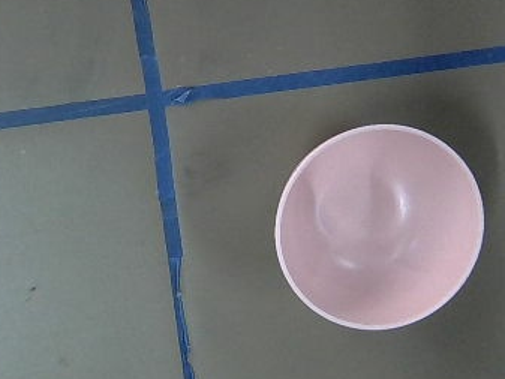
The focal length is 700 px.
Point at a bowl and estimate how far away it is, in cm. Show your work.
Position in the image: (378, 229)
Endpoints: (379, 125), (379, 328)
Size in the image = 328 - 125 = 203 px
True size: about 12.0 cm
Depth = focal length * true size / size in the image = 700 * 12.0 / 203 = 41.4 cm
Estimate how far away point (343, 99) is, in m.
0.433
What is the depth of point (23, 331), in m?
0.447
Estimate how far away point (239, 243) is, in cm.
44.6
